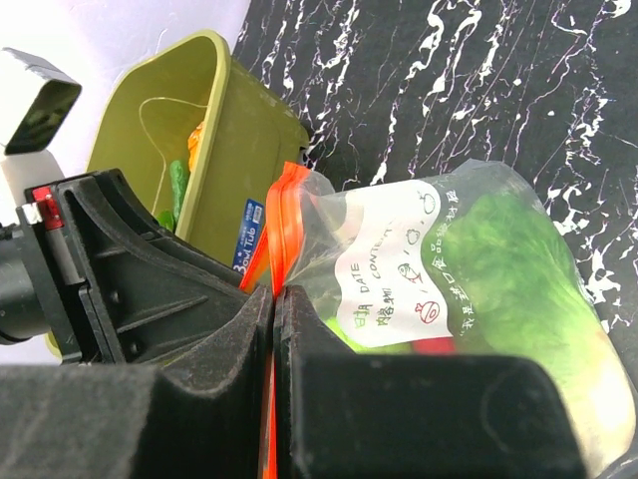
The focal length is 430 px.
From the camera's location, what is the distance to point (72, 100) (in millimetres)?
218

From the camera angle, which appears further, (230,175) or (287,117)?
(287,117)

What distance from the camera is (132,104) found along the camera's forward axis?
60.2 centimetres

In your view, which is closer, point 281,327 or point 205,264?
point 281,327

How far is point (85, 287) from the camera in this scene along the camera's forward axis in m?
0.206

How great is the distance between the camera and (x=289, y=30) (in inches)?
25.87

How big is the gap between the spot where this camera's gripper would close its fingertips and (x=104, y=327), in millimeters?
111

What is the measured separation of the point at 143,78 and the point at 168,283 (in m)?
0.449

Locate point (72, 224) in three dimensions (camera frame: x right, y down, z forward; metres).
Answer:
(-0.115, -0.007, 0.195)

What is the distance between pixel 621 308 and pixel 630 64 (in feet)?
0.636

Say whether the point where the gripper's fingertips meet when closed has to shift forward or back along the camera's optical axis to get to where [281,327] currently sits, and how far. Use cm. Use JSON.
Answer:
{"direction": "back", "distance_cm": 3.8}

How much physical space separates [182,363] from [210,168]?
352 mm

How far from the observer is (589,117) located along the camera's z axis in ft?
1.175

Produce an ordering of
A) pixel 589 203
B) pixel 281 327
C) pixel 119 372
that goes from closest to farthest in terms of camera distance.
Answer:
pixel 119 372 < pixel 281 327 < pixel 589 203

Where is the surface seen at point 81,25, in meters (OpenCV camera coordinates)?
(-0.340, -0.305, 0.599)

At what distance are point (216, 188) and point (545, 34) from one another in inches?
13.22

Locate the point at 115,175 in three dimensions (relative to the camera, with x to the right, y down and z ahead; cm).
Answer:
(-11.5, -3.6, 23.8)

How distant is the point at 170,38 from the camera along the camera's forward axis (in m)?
0.694

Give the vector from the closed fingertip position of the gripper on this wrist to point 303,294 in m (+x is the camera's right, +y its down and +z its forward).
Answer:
(0.010, -0.001, -0.014)

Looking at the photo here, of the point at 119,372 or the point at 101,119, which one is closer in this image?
the point at 119,372

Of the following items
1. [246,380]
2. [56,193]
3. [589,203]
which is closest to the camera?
[246,380]

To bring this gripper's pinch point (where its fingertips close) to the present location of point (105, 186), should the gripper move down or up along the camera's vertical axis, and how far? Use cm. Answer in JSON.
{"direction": "up", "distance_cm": 4.7}

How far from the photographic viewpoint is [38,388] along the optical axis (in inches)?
1.25

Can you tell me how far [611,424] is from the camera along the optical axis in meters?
0.278

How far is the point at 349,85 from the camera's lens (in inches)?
21.33

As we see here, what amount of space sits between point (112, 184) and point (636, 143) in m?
0.368

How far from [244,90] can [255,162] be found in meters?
0.075
